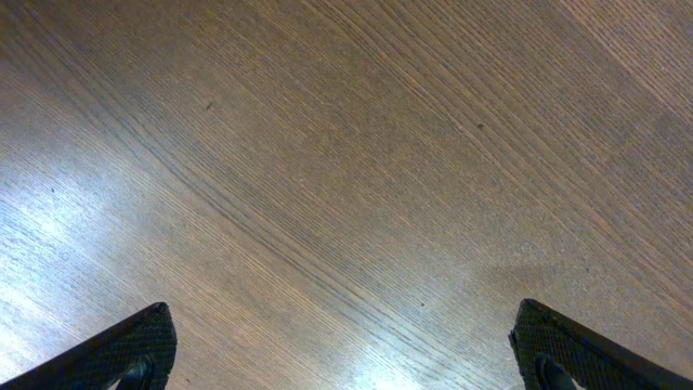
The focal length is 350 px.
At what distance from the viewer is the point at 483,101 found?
0.809 feet

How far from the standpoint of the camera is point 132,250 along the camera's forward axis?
0.291 metres

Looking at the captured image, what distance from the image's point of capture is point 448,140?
0.834ft

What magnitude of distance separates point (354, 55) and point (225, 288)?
211 millimetres

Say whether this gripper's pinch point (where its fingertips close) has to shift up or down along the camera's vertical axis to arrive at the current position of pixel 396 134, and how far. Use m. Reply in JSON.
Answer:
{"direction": "up", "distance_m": 0.078}

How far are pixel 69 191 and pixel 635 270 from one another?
0.452 meters

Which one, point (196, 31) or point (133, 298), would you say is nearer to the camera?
point (196, 31)

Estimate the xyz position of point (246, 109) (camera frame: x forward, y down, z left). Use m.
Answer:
(0.258, -0.063, 0.075)

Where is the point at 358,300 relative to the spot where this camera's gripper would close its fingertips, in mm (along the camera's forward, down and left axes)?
(193, 52, -10)

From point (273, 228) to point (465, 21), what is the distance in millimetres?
203

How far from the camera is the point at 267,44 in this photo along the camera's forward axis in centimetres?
24.7

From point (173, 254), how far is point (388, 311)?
0.601 ft

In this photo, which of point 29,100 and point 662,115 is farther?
point 29,100

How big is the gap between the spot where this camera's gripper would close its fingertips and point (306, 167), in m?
0.181

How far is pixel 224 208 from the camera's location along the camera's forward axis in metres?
0.277

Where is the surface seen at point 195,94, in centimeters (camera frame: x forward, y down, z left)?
(25.8, -7.4, 11.2)

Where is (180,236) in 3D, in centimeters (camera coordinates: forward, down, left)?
(28.5, 3.3, 13.6)

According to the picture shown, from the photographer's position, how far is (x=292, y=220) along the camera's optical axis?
0.276m

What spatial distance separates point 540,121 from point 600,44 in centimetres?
6.1

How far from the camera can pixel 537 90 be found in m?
0.243

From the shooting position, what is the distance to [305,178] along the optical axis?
267 millimetres

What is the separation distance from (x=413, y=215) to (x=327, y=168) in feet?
0.243

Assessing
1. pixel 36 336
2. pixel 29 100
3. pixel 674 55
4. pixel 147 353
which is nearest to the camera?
pixel 147 353

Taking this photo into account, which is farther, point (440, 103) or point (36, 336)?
point (36, 336)

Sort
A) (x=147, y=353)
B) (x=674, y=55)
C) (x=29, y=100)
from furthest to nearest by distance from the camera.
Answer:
(x=29, y=100) → (x=674, y=55) → (x=147, y=353)

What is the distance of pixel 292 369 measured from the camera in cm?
30.8

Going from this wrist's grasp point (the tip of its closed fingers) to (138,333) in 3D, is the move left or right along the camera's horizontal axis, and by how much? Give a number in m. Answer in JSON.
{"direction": "left", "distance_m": 0.047}
